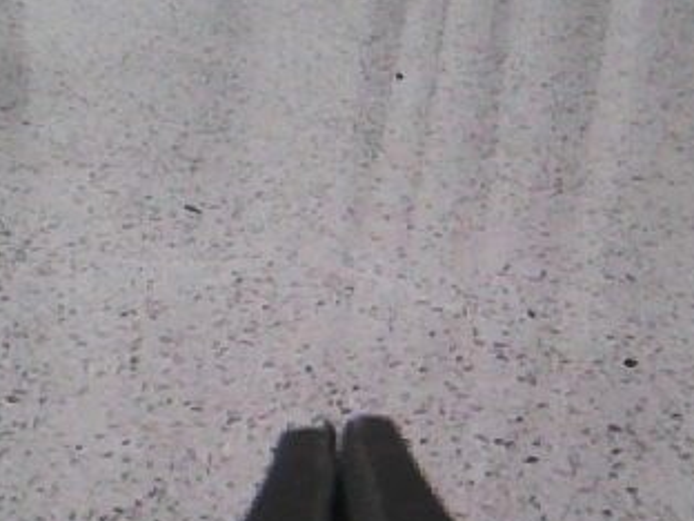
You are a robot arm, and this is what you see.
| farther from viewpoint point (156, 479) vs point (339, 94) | Point (339, 94) |
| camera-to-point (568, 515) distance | 21.3 cm |
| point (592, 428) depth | 23.5 cm |
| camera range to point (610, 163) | 34.3 cm |
